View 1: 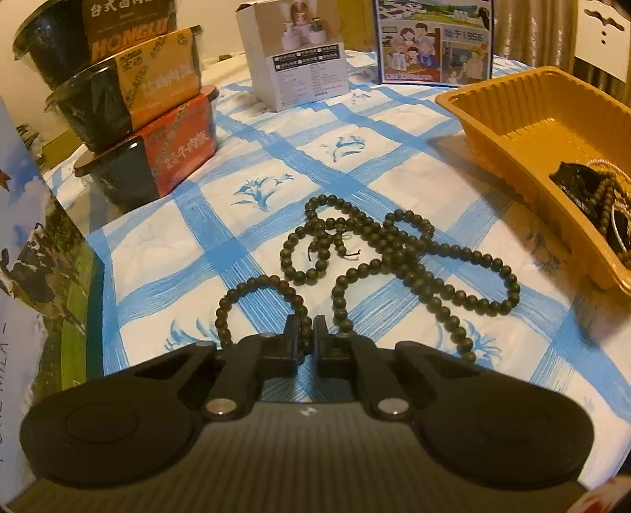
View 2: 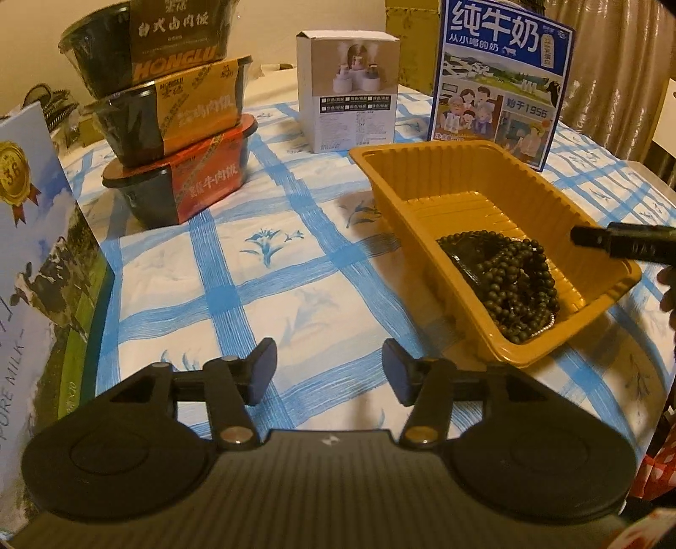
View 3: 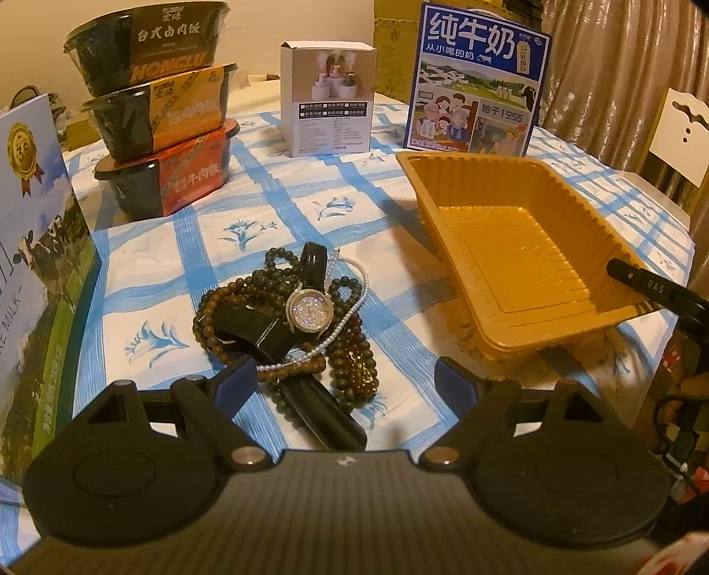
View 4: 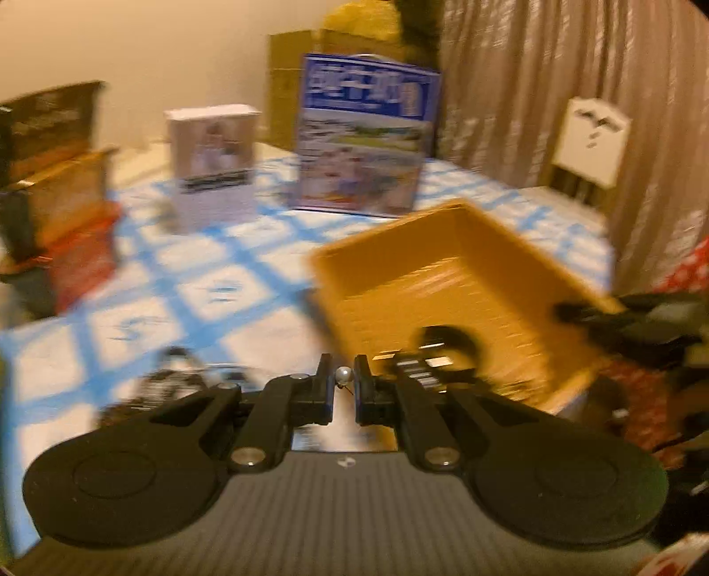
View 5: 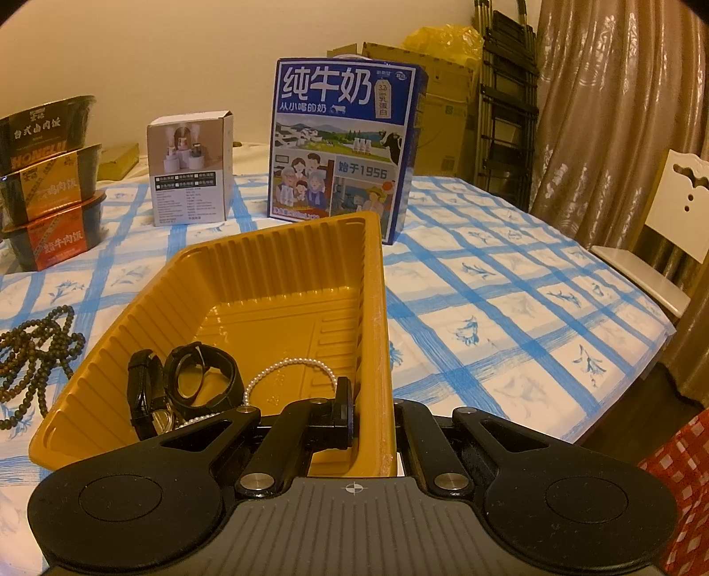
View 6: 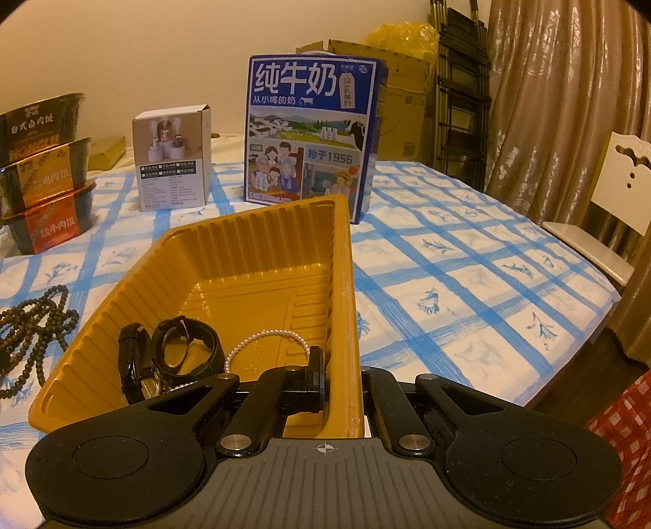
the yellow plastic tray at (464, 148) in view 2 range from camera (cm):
34.7
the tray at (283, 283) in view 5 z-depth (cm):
32.0
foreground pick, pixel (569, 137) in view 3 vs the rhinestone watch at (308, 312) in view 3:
rhinestone watch at (308, 312) in view 3
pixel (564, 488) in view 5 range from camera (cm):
4.7
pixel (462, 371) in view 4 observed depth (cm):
25.2
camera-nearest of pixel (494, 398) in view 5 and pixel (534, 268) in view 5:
pixel (494, 398) in view 5
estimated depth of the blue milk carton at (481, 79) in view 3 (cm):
44.4
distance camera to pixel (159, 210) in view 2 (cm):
31.3
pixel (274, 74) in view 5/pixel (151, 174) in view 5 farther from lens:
pixel (274, 74) in view 5
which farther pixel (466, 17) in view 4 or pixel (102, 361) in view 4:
pixel (466, 17) in view 4
